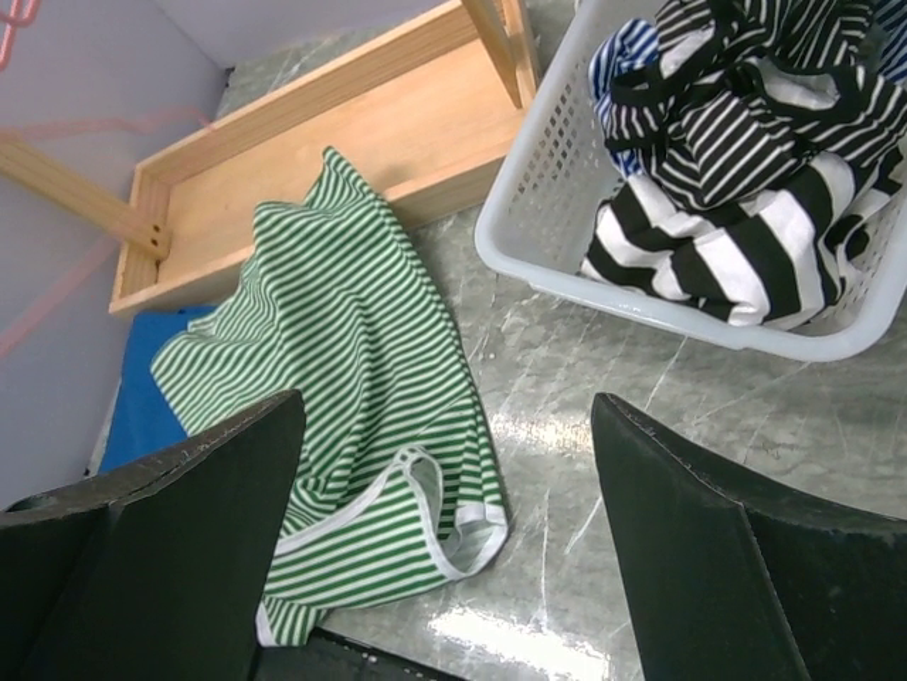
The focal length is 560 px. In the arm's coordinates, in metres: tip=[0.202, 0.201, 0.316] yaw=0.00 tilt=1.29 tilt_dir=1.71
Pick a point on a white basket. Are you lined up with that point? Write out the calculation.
White basket: at (536, 220)
Where the gripper would land if it went straight down: (649, 505)
Gap right in the picture ≈ -0.051 m
Gap up in the picture ≈ 0.216 m
Picture right, in the arm's axes = (cos(yaw), sin(yaw)) = (cos(0.00), sin(0.00)) = (1.000, 0.000)
Picture up, in the arm's axes = (-sin(yaw), cos(yaw)) = (0.000, 1.000)
Move = gap right × picture right + gap up × picture up = -0.051 × (1.000, 0.000) + 0.216 × (0.000, 1.000) = (-0.051, 0.216) m
Target = tip + move = (0.202, 0.201) + (-0.051, 0.216) = (0.151, 0.417) m
Length of the move = √((-0.051)² + 0.216²) = 0.222 m
Lined up (within 0.02 m)? 0.222 ≥ 0.02, so no
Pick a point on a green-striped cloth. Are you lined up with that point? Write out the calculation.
Green-striped cloth: at (335, 315)
Where the gripper would land if it went straight down: (649, 505)
Gap right in the picture ≈ -0.275 m
Gap up in the picture ≈ 0.190 m
Picture right, in the arm's axes = (cos(yaw), sin(yaw)) = (cos(0.00), sin(0.00)) = (1.000, 0.000)
Picture up, in the arm's axes = (-sin(yaw), cos(yaw)) = (0.000, 1.000)
Move = gap right × picture right + gap up × picture up = -0.275 × (1.000, 0.000) + 0.190 × (0.000, 1.000) = (-0.275, 0.190) m
Target = tip + move = (0.202, 0.201) + (-0.275, 0.190) = (-0.073, 0.391) m
Length of the move = √((-0.275)² + 0.190²) = 0.334 m
Lined up (within 0.02 m)? 0.334 ≥ 0.02, so no
